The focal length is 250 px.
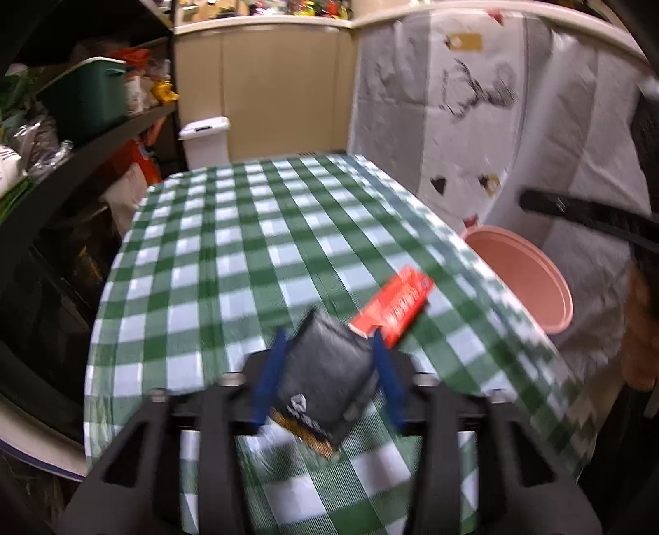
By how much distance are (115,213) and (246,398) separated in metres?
0.556

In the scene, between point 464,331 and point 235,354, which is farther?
point 464,331

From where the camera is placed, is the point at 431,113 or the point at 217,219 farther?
the point at 431,113

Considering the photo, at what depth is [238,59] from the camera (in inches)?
30.10

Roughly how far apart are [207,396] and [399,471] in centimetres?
14.0

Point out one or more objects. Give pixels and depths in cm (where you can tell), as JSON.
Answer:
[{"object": "green checked tablecloth", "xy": [247, 247], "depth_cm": 28.2}, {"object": "pink bin", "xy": [531, 276], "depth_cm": 40.0}, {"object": "red wrapper", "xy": [393, 307], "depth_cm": 19.9}, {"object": "black wrapper", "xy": [330, 379]}]

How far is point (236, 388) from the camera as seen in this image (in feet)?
0.229

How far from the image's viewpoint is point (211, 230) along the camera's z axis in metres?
0.304

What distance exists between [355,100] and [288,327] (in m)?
1.159

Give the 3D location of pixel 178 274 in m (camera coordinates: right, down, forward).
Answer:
(-0.166, 0.007, 0.242)

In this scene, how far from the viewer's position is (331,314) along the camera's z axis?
22.1 centimetres

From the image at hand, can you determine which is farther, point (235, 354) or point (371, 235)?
point (371, 235)

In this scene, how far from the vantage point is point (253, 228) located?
312 mm

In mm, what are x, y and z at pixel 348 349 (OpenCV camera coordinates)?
(9, 41, 121)

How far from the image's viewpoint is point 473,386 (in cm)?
16.9

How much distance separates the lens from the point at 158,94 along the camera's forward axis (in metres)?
0.662

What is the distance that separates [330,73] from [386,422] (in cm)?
131.4

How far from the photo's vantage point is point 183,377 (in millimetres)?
162
